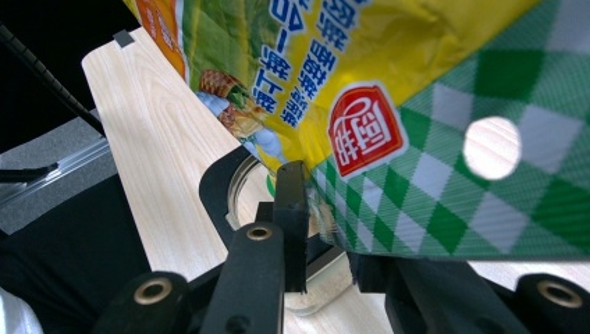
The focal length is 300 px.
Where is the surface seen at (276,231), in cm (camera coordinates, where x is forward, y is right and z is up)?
(7.1, -0.4, -1.5)

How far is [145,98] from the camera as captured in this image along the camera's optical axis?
34.5 centimetres

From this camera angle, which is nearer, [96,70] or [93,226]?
[93,226]

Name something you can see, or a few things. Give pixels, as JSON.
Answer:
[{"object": "bag", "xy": [388, 84]}]

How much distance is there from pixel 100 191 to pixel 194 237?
0.241 m

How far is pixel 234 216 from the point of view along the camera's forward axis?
0.143 meters

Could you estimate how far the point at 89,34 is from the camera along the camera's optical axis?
1033 millimetres

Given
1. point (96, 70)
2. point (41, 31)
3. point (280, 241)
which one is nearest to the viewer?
point (280, 241)

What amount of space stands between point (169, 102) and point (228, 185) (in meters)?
0.226

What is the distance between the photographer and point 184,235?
0.760 ft

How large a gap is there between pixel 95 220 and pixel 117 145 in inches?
4.45

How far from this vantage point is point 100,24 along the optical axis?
3.369 ft

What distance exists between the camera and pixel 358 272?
0.079 meters

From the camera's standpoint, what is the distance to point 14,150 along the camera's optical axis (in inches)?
52.20

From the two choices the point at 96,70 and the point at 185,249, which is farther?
the point at 96,70

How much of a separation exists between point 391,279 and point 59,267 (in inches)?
14.76

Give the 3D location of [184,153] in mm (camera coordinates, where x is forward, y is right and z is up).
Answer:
(282, -103, 12)

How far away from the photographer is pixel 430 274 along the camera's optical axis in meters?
0.061
